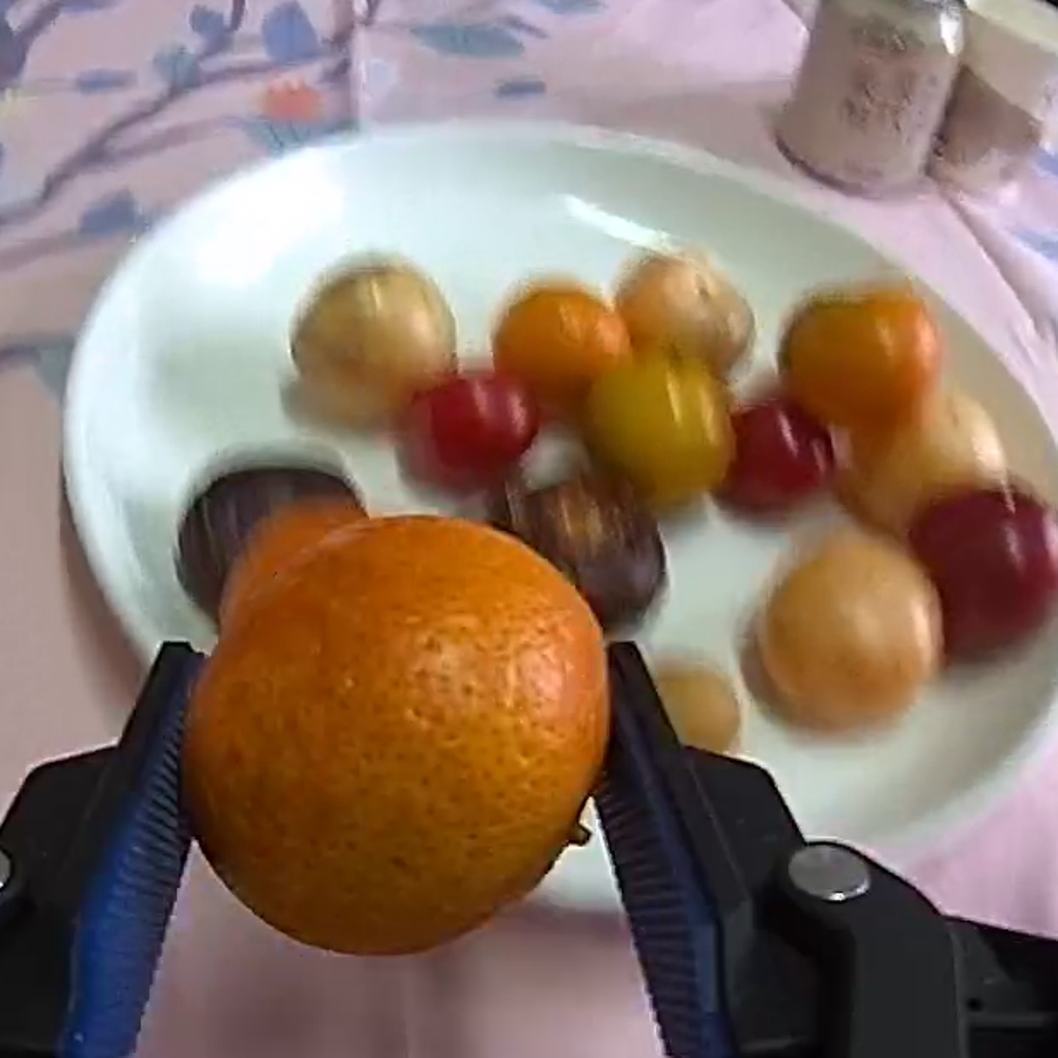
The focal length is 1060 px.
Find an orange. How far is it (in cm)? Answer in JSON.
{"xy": [394, 734], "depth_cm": 8.8}
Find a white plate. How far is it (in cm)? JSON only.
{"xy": [136, 468], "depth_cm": 22.6}
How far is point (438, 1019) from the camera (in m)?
0.17
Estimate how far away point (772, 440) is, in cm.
24.6
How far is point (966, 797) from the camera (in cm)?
17.1
